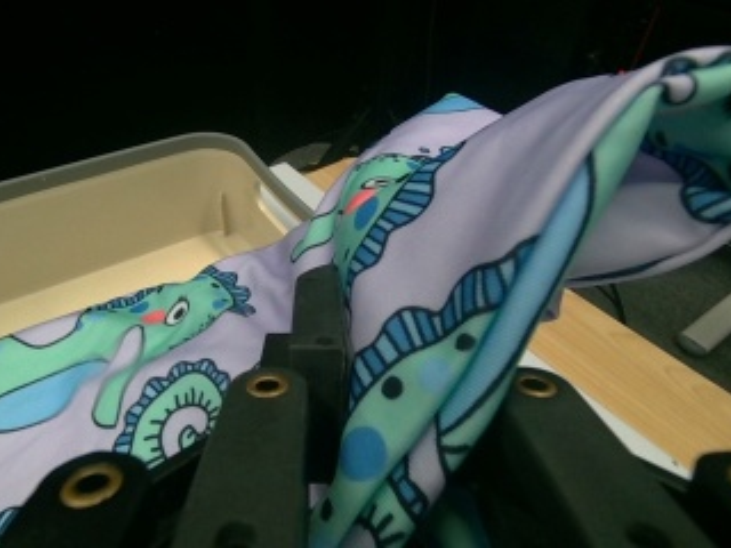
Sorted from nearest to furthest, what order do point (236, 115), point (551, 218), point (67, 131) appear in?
point (551, 218)
point (67, 131)
point (236, 115)

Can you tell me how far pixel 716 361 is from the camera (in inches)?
48.86

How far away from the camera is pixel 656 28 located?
1.571 m

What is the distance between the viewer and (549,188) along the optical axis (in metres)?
0.064

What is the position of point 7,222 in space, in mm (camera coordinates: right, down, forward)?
(-234, -34, 307)

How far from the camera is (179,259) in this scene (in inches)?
15.20

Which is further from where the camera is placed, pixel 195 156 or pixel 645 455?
pixel 195 156

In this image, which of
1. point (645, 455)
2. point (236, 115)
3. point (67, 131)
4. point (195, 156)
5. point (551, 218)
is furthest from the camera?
point (236, 115)

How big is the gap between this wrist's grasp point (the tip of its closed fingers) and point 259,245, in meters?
0.285

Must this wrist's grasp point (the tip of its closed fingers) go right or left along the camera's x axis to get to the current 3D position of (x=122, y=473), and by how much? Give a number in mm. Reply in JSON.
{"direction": "left", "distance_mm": 30}

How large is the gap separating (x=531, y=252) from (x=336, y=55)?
138.5 centimetres

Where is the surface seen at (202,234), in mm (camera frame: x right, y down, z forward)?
(-137, -33, 407)

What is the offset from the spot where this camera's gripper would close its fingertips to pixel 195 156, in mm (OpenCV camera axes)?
(-127, -94, 249)

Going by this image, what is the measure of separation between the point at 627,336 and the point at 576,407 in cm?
36.9

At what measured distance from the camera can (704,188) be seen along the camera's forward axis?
7.5cm

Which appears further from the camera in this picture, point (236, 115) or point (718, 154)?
point (236, 115)

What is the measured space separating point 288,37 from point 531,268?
1281mm

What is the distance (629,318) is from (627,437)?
1.141 metres

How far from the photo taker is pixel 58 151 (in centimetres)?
95.8

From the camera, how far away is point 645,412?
0.346 metres

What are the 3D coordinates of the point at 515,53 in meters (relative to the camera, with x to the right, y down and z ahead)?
(0.393, -0.584, 1.342)

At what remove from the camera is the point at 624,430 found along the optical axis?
31.2 cm

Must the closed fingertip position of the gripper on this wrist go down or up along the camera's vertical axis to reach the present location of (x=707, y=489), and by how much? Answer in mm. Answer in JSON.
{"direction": "down", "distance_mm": 18}

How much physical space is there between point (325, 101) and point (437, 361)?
55.42 inches

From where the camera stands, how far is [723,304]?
1.348 m

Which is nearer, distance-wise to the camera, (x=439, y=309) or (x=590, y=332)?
(x=439, y=309)

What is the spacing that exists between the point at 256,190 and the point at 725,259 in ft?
5.288
